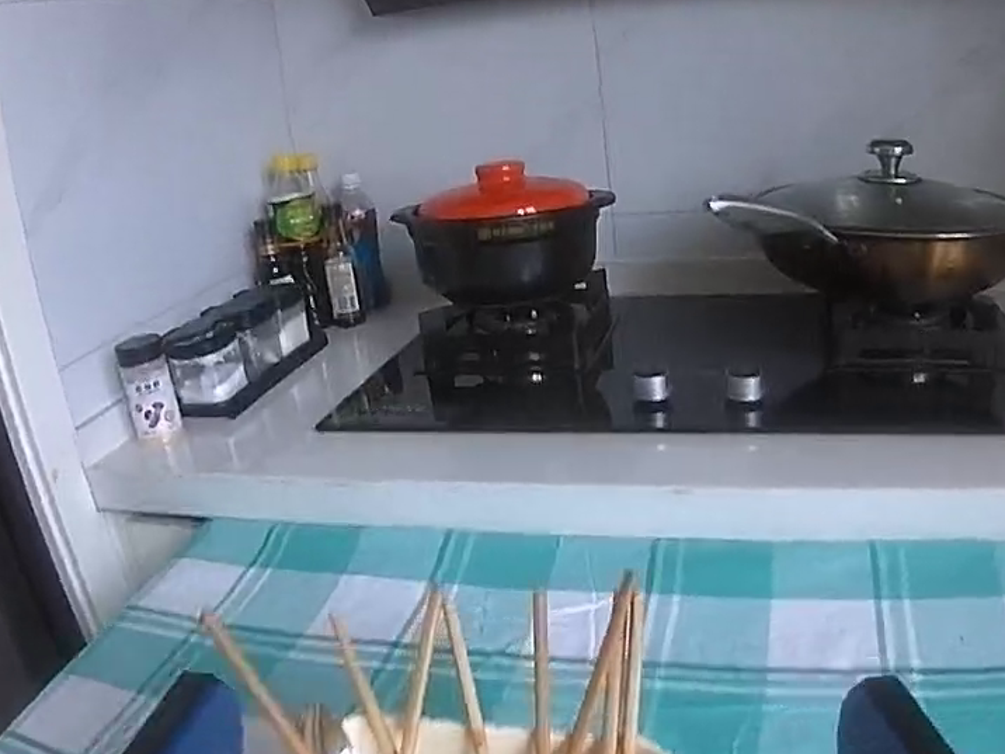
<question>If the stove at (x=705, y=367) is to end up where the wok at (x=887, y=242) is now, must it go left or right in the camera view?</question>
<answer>right</answer>
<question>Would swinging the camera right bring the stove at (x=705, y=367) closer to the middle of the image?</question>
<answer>yes</answer>
